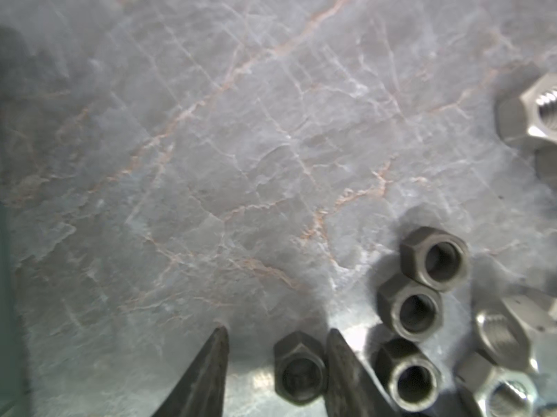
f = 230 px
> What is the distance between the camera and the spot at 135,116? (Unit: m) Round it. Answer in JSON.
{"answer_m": 0.09}
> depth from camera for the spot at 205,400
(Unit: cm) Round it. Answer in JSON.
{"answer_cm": 7}
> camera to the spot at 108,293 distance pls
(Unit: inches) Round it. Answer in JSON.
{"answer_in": 4}
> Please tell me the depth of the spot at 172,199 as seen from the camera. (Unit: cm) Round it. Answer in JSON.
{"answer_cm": 9}
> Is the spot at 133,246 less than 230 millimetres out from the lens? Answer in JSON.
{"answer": true}
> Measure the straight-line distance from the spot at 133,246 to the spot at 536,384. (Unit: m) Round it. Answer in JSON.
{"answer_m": 0.18}
